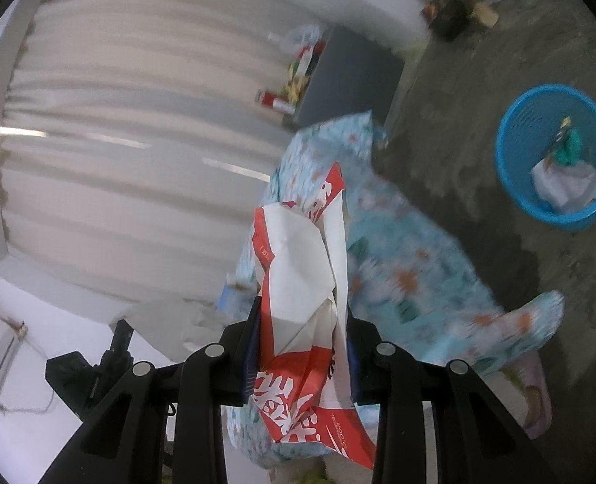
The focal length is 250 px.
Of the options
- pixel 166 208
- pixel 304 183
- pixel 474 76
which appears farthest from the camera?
pixel 166 208

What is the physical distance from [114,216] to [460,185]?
171.7 centimetres

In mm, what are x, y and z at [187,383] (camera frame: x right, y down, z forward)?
(-32, 41, 58)

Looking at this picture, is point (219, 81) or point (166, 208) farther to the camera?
point (166, 208)

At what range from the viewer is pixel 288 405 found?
0.308ft

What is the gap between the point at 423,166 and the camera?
2.532ft

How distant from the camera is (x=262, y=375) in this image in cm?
9.8

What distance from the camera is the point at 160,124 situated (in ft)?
3.382

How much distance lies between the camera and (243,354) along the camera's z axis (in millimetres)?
77

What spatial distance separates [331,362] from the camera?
99mm

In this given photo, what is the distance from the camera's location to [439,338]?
0.546 feet

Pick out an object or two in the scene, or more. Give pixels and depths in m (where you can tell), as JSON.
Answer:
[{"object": "crumpled red-and-white wrapper", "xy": [300, 299], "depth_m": 0.104}, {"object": "blue basket", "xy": [515, 116]}]

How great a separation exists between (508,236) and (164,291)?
1825 mm

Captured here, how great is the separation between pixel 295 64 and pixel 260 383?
50.60 inches

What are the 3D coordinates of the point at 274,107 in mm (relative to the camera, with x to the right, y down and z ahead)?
(-106, -617, 1026)

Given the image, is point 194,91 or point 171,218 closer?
point 194,91

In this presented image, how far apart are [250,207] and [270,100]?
59.7 cm

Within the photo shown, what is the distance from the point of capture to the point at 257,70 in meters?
1.099
